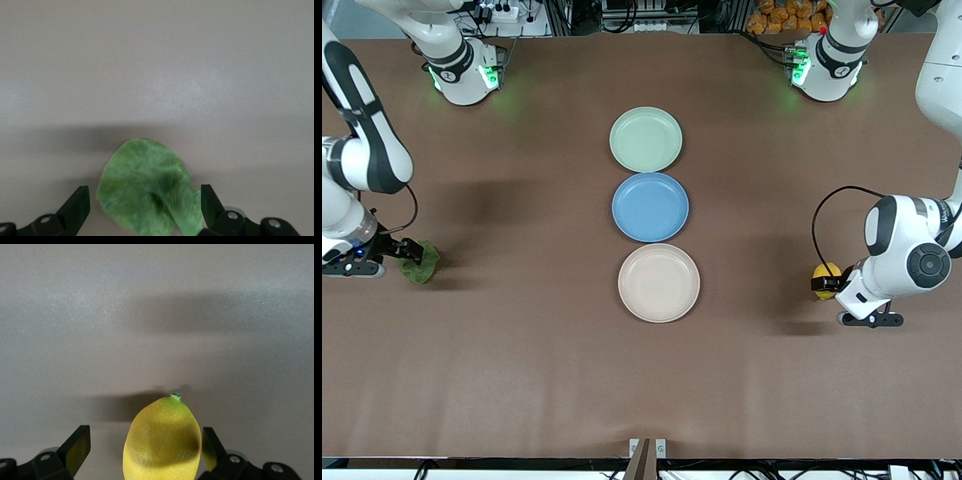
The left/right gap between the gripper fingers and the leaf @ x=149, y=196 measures 0.2 centimetres right.
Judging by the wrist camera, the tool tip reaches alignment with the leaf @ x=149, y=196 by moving down.
